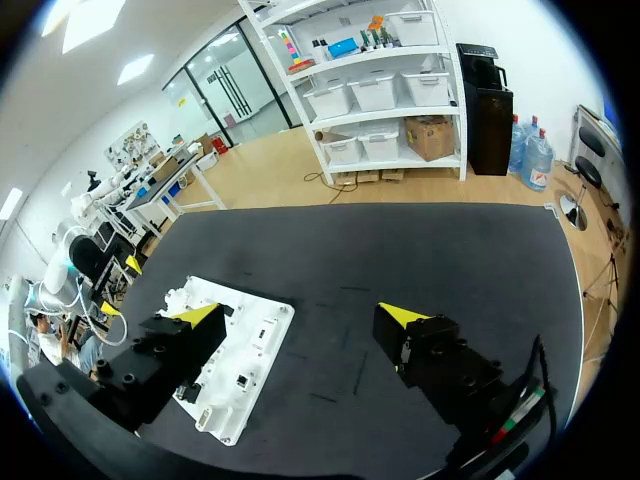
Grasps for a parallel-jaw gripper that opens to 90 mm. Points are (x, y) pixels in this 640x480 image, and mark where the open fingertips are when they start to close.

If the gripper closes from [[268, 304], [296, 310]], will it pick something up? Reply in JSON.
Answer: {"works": false, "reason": "misses"}

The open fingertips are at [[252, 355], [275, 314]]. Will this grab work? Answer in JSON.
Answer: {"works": true}

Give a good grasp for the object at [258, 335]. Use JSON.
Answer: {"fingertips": [[258, 359], [277, 313]]}

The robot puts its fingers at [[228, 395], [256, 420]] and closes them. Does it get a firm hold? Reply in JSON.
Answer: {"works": false, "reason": "misses"}

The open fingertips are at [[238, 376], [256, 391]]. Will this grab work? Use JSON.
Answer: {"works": true}

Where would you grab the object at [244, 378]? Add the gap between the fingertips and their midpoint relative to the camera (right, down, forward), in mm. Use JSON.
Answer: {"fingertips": [[235, 389], [258, 376]], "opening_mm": 47, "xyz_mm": [-88, 210, 233]}

